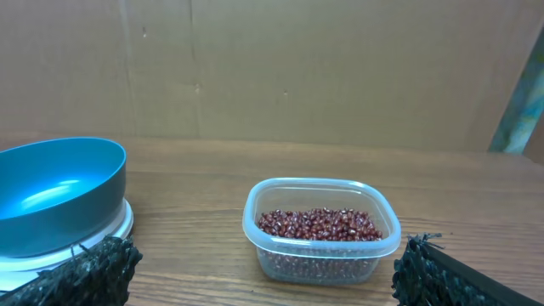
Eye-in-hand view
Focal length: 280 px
fingertip closer (the bowl located at <59, 191> or the beans located at <319, 225>): The beans.
